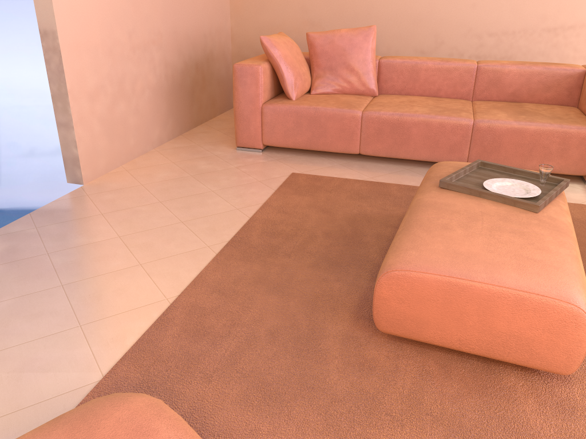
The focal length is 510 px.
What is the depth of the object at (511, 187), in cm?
225.1
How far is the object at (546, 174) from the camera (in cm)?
231.3
